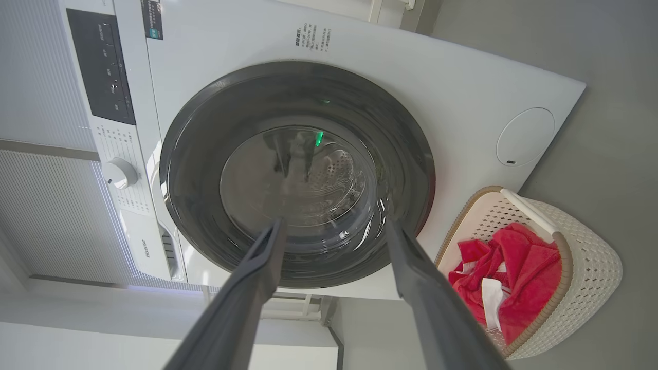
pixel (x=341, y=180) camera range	49.5 cm
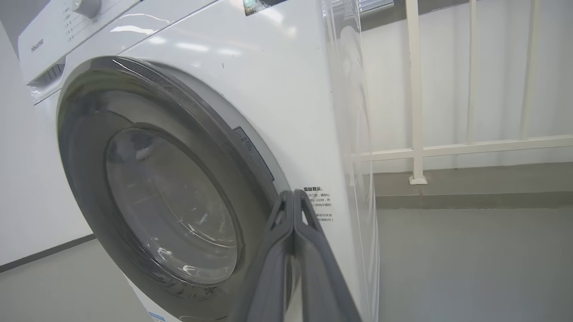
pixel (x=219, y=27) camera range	21.5 cm
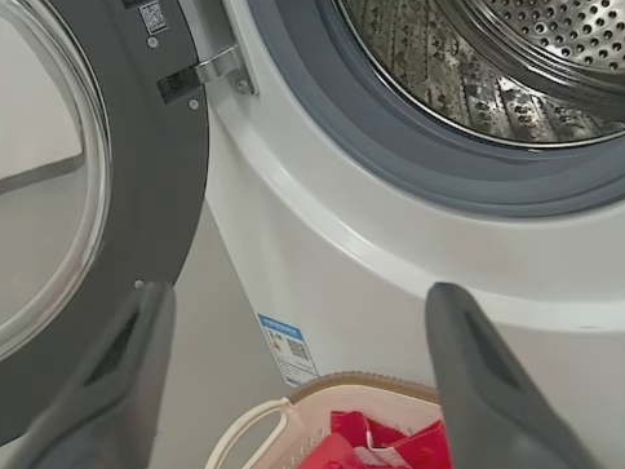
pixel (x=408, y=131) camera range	45.7 cm
